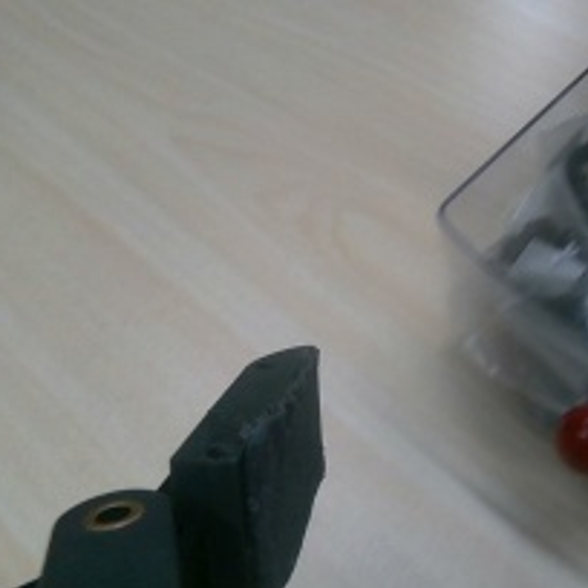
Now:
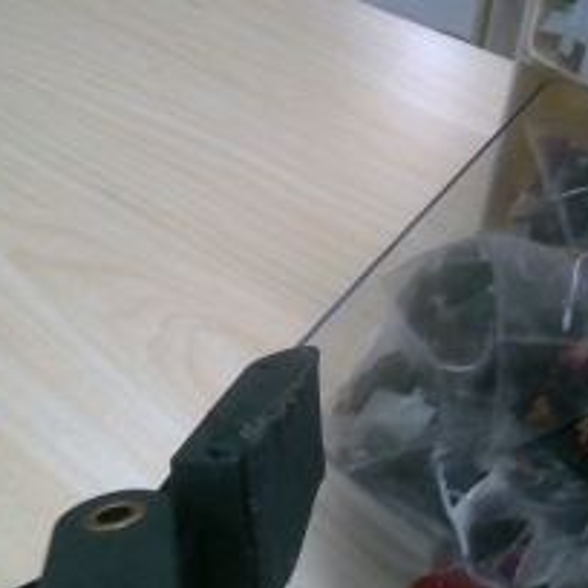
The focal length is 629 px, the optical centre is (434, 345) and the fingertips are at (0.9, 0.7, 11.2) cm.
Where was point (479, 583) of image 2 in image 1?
out of view
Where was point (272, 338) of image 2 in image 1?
[410, 221]
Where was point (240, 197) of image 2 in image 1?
[375, 98]
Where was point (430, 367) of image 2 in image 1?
[580, 233]
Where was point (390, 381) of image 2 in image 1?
[543, 236]
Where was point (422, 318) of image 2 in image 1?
[575, 181]
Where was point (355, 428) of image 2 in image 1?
[510, 275]
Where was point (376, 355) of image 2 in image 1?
[525, 220]
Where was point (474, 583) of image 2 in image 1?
out of view
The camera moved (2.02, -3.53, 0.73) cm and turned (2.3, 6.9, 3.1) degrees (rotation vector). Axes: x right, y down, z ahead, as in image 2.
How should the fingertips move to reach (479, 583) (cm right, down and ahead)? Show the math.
Same point in image 1: out of view, so can't triangulate
Depth ≈ 14.5 cm
Right of the camera = (x − centre x) × depth / focal length = (479 − 434) × 14.5 / 629 = 1.0 cm
Down from the camera = (y − centre y) × depth / focal length = (583 − 345) × 14.5 / 629 = 5.5 cm
From the fingertips = (right, down, depth) − fingertips = (1.0, 5.5, 14.5) − (0.9, 0.7, 11.2) = (0.1, 4.8, 3.3) cm
Between the fingers? no
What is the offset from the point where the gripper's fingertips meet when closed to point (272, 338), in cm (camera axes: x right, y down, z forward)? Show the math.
Same point in image 1: (410, 221)
Lens distortion: small
Without the rotation = (410, 221) rotated by (-2.3, -6.9, -3.1) degrees = (328, 249)
Shift in y = 249 − 338 = -89 px
Pixels from centre = 249 − 345 = -96 px
Depth = (focal length × move down − pixels from centre × move ahead) / shift = (629 × (-3.53) − (-96) × 0.73) / (-89) = (-2220.37 − (-70.08)) / (-89) = -2150.29 / (-89) = 24.2 cm
Right of the camera = (x − centre x) × depth / focal length = (272 − 434) × 24.2 / 629 = -6.2 cm
Down from the camera = (y − centre y) × depth / focal length = (338 − 345) × 24.2 / 629 = -0.3 cm
From the fingertips = (right, down, depth) − fingertips = (-6.2, -0.3, 24.2) − (0.9, 0.7, 11.2) = (-7.1, -1.0, 13.0) cm
Between the fingers? no
